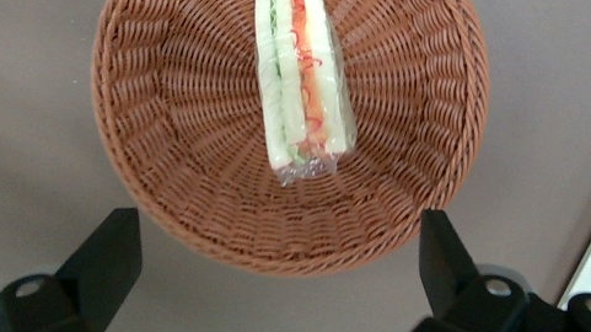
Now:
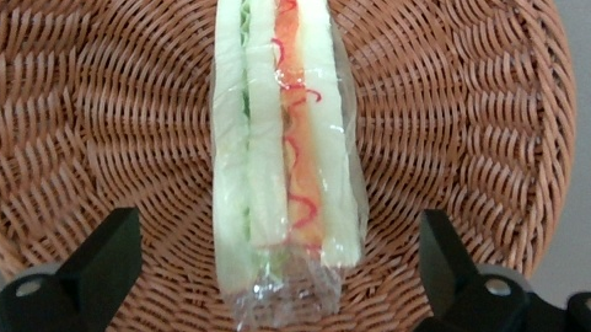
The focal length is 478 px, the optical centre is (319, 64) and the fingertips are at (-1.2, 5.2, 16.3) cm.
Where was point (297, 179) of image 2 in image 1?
[310, 109]
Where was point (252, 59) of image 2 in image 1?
[279, 43]
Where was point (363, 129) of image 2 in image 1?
[355, 86]
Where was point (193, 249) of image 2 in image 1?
[246, 175]
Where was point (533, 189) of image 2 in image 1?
[465, 117]
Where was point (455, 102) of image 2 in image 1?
[417, 65]
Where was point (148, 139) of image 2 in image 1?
[211, 102]
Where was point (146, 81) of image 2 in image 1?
[209, 62]
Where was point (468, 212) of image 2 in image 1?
[429, 138]
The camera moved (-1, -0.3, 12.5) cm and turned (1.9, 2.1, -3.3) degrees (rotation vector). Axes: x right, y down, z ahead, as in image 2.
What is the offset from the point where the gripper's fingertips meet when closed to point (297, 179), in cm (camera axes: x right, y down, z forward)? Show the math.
Match in image 1: (310, 109)
Lens distortion: small
Corrected for the turn = (310, 109) rotated by (-1.9, -2.1, 3.3) degrees = (289, 124)
Parallax in y = 124 − 179 = -55 px
Pixels from centre = 124 − 64 = 60 px
Depth = (focal length × move down − pixels from centre × move ahead) ÷ parallax = (478 × (-0.3) − 60 × 12.5) ÷ (-55) = (-143.4 − 750) ÷ (-55) = -893.4 ÷ (-55) = 16.2 cm
Right of the camera = (x − centre x) × depth ÷ focal length = (297 − 319) × 16.2 ÷ 478 = -0.7 cm
Down from the camera = (y − centre y) × depth ÷ focal length = (179 − 64) × 16.2 ÷ 478 = 3.9 cm
Offset = (right, down, depth) − fingertips = (-0.7, 3.9, 16.2) − (-1.2, 5.2, 16.3) = (0.5, -1.3, -0.1) cm
Would closing now pinch that exact spot? maybe
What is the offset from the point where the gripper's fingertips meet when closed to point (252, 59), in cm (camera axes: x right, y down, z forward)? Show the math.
Match in image 1: (279, 43)
Lens distortion: small, but the point shifts too little to triangulate reliably
Estimated depth ≈ 18.1 cm
Right of the camera = (x − centre x) × depth ÷ focal length = (252 − 319) × 18.1 ÷ 478 = -2.5 cm
Down from the camera = (y − centre y) × depth ÷ focal length = (59 − 64) × 18.1 ÷ 478 = -0.2 cm
Offset = (right, down, depth) − fingertips = (-2.5, -0.2, 18.1) − (-1.2, 5.2, 16.3) = (-1.3, -5.4, 1.8) cm
Would closing now pinch that exact spot? no
